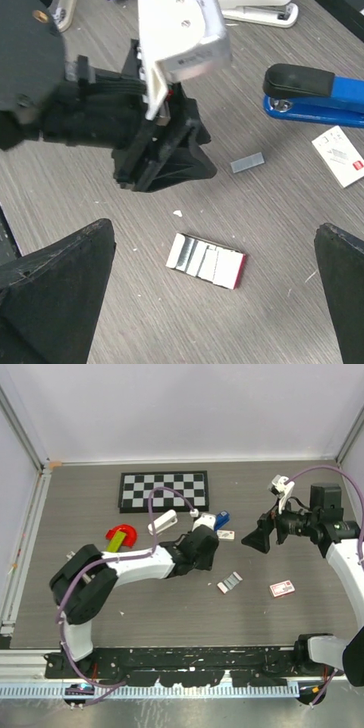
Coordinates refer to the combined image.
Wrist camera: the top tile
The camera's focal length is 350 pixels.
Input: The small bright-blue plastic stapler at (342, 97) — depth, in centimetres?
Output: It's roughly 30.2 cm from the lens.
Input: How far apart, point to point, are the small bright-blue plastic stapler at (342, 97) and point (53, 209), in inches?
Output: 13.8 in
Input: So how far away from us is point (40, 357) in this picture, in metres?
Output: Roughly 0.093 m.
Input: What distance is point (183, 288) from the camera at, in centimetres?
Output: 35.8 cm, roughly.
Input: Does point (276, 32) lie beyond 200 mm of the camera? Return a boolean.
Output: True
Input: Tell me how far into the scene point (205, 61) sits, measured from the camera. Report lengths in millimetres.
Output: Roughly 195 mm from the viewpoint.
